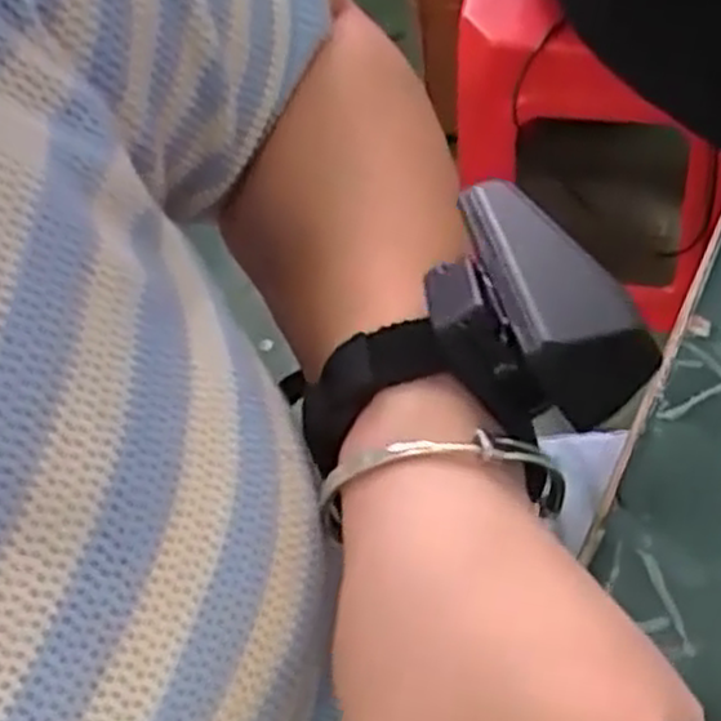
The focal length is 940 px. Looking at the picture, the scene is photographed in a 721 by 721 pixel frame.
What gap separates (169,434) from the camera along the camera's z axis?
0.670ft

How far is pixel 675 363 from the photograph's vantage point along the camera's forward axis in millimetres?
349

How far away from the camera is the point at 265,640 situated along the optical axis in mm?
207

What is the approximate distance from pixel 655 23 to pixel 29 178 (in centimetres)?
80.5

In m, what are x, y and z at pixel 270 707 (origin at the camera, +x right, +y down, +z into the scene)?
(-0.020, 0.078, 0.209)

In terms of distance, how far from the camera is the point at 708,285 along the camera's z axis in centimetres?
36.1

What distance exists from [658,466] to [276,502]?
0.537 ft

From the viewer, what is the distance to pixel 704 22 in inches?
33.27

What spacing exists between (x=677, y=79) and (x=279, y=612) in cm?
87.3

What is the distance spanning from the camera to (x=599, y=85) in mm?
865

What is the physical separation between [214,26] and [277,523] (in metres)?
0.139

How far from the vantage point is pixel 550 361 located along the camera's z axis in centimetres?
21.0

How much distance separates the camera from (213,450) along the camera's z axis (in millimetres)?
209

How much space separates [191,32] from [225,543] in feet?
0.458

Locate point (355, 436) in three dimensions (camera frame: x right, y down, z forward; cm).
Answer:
(-0.1, 1.9, 23.0)

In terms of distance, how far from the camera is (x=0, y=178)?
0.637 feet

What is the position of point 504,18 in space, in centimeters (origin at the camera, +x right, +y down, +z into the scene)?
(14.0, -32.0, 91.0)
